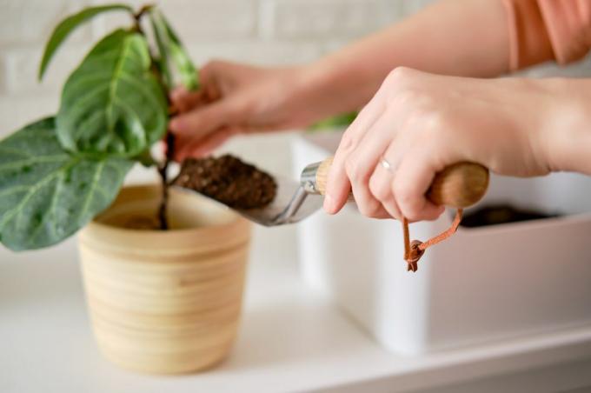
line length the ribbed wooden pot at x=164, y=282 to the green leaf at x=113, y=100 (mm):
146
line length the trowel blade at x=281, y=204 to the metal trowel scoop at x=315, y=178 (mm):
140
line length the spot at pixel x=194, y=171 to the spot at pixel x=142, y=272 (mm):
91
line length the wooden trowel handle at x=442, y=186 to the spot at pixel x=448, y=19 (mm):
410
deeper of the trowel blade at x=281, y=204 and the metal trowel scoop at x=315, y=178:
trowel blade
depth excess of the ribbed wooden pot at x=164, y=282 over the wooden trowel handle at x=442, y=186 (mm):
212
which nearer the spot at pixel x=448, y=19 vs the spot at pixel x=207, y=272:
spot at pixel x=207, y=272
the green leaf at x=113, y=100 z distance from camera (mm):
899
